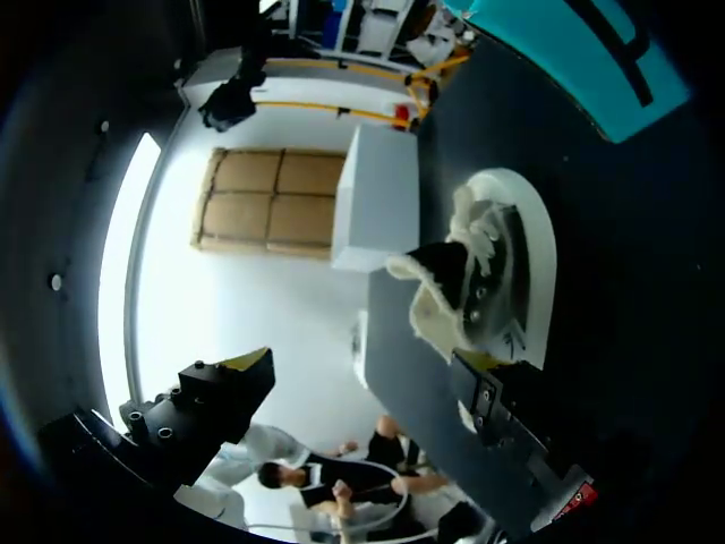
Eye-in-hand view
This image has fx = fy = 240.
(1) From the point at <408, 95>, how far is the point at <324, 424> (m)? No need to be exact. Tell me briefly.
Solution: Around 2.8 m, point to point.
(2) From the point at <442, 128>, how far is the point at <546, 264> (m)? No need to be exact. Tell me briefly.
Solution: Around 0.3 m, point to point.
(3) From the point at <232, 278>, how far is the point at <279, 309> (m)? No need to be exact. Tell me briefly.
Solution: Around 0.4 m, point to point.
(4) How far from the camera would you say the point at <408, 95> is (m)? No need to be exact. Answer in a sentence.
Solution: It's about 1.7 m away.
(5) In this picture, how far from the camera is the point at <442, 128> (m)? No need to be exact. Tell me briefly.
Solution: Somewhere near 0.4 m.
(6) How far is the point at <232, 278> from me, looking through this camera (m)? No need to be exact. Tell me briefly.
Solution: About 1.5 m from the camera.
